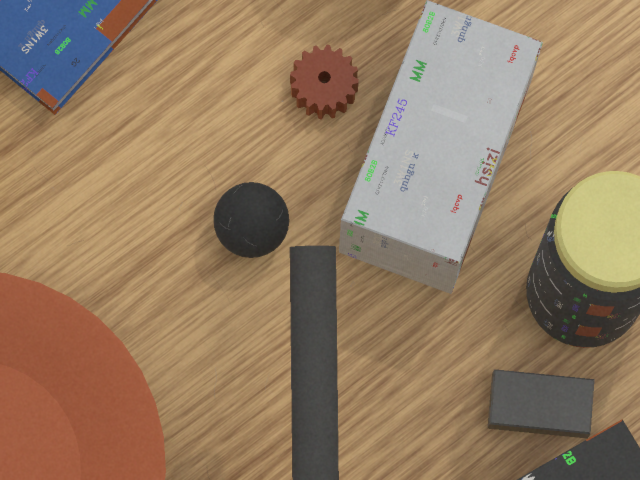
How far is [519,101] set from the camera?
1.26 meters

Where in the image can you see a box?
(438, 146)

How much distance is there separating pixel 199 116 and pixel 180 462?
0.19 m

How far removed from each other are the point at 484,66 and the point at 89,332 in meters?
0.25

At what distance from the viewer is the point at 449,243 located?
124.4 cm

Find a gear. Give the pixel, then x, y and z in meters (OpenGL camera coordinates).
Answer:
(319, 72), at (0.000, 0.089, -1.322)

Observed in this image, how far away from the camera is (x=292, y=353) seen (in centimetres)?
117.2

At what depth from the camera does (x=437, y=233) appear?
49.04 inches

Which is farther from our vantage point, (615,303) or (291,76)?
(291,76)

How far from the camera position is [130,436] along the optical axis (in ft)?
4.19

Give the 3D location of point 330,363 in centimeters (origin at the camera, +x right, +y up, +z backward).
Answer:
(0.5, -5.8, -116.8)

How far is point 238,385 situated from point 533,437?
156 millimetres

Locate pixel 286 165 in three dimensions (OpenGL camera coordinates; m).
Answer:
(-0.018, 0.040, -1.328)

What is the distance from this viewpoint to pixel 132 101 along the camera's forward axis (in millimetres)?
1336

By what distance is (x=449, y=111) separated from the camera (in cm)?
126.1

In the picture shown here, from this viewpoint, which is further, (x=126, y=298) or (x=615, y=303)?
(x=126, y=298)

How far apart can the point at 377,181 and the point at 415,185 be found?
19 mm

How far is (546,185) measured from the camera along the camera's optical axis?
1327 mm
